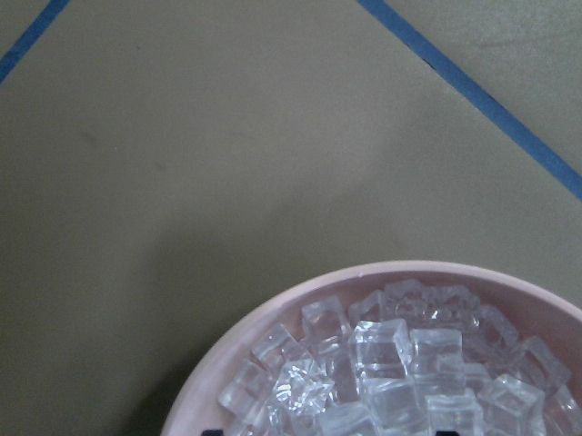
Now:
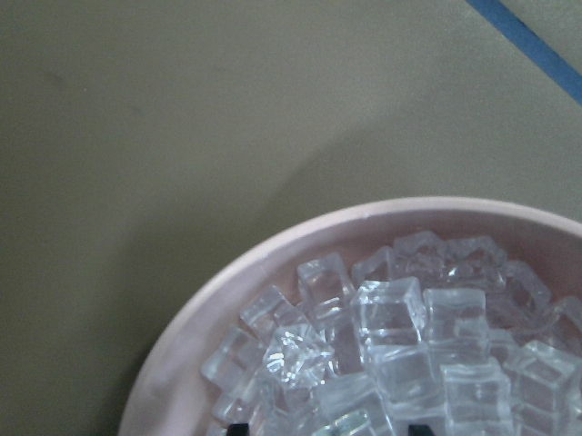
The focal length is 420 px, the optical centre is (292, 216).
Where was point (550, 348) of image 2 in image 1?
[518, 381]
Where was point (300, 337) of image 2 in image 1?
[305, 371]
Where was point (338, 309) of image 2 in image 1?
[337, 345]
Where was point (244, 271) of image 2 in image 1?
[260, 315]
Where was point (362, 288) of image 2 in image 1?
[358, 328]
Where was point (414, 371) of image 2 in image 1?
[402, 401]
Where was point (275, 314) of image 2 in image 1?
[283, 350]
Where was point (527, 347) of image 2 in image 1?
[499, 380]
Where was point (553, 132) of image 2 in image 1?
[521, 190]
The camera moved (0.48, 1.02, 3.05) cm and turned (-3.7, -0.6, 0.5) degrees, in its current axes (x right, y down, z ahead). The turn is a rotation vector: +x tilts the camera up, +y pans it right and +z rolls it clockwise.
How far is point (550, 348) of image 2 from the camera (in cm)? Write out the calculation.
In image 1: (518, 381)
Lens distortion: small
Without the rotation = (518, 381) rotated by (3.7, 0.6, -0.5) degrees = (520, 349)
Disparity in x = 520 - 550 = -30 px
Pixels from centre = 520 - 292 = 228 px
Depth = (focal length × move right - pixels from centre × move ahead) / disparity = (420 × 0.48 - 228 × 3.05) / (-30) = (201.6 - 695.4) / (-30) = -493.8 / (-30) = 16.5 cm
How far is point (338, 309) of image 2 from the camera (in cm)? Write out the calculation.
In image 1: (337, 345)
Lens distortion: small
Without the rotation = (337, 345) rotated by (3.7, 0.6, -0.5) degrees = (342, 316)
Disparity in y = 316 - 309 = 7 px, too small to triangulate
Depth by eye ≈ 17.4 cm
